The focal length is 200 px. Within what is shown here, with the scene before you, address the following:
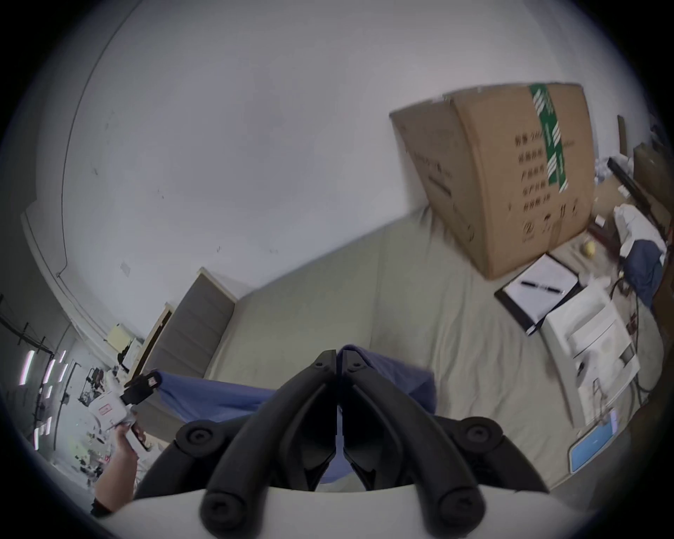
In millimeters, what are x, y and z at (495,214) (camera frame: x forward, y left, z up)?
(361, -373, 131)

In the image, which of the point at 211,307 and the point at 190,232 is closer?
the point at 190,232

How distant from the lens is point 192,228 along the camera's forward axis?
108.9 cm

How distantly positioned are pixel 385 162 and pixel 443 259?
540 millimetres

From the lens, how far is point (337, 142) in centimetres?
80.4

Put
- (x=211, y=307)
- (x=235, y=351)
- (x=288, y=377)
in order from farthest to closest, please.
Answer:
(x=211, y=307)
(x=235, y=351)
(x=288, y=377)

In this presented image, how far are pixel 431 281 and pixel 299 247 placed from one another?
791 mm

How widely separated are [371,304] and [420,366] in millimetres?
294

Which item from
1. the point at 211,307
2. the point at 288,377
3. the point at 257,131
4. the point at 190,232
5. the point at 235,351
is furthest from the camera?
the point at 211,307

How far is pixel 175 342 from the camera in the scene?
34.23 inches

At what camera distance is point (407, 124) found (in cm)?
57.4

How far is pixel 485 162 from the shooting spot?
29.3 cm

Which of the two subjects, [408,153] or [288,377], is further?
[408,153]

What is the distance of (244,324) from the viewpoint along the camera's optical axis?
1103mm

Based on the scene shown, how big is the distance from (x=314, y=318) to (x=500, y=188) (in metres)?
0.76

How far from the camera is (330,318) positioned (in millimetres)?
757

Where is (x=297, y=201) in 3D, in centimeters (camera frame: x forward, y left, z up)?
(99.4, 20.5, 35.9)

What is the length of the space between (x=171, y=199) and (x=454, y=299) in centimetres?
157.6

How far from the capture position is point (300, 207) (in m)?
1.01

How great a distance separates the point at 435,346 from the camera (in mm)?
460

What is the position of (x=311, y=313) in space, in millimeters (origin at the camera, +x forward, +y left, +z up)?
(835, 106, -186)

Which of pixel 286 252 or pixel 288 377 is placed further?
pixel 286 252

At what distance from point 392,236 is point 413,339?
1.775 ft
